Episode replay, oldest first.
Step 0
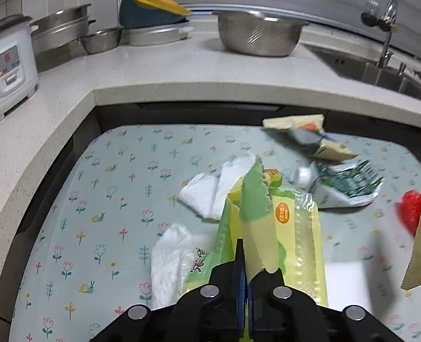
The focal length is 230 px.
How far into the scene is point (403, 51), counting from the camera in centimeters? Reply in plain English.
The scene depth at point (403, 51) is 78.4cm.
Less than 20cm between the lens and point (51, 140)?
No
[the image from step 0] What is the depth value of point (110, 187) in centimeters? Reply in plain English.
The camera sees point (110, 187) at a depth of 32.1cm.
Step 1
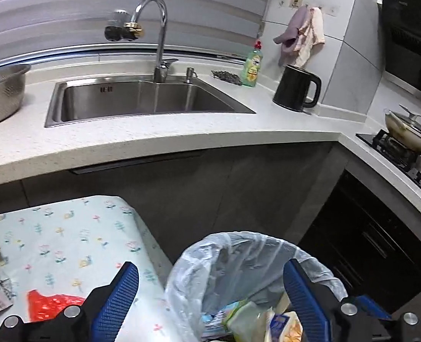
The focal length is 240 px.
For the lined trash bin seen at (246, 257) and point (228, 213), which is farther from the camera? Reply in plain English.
Looking at the lined trash bin seen at (246, 257) and point (228, 213), the one further back is point (228, 213).
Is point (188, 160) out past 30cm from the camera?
Yes
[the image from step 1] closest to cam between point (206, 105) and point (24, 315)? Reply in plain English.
Checking point (206, 105) against point (24, 315), the one with less depth is point (24, 315).
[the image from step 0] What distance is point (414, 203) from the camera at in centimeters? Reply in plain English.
Judging by eye, point (414, 203) is 22.8cm from the camera.
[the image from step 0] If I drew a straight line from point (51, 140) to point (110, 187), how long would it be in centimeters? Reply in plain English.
The actual distance between point (51, 140) and point (110, 187) is close to 12.8cm.
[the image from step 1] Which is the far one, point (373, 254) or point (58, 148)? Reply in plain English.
Between point (373, 254) and point (58, 148), the greater distance from the camera belongs to point (373, 254).
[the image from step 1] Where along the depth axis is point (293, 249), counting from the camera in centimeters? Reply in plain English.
From where the picture was taken, point (293, 249) is about 35.4cm away.
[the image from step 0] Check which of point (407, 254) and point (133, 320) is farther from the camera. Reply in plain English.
Comparing point (133, 320) and point (407, 254), the more distant object is point (407, 254).
